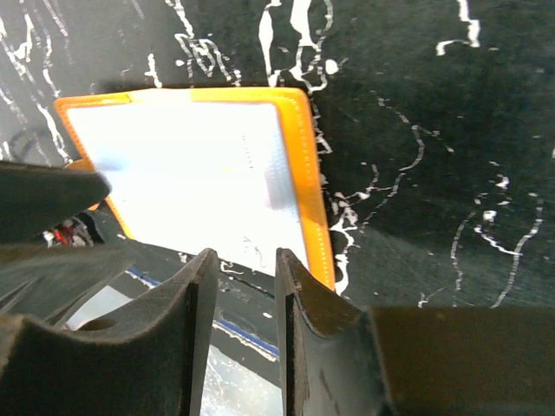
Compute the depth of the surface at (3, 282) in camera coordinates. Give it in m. The surface at (3, 282) sits about 0.131 metres away.
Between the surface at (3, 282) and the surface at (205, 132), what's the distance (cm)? It comes to 9.6 centimetres.
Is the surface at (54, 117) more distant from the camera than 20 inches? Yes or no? No
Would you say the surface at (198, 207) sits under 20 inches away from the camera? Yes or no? Yes
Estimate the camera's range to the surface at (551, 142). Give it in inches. About 4.2 inches from the camera.
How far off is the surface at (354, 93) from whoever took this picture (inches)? That's 5.1 inches.
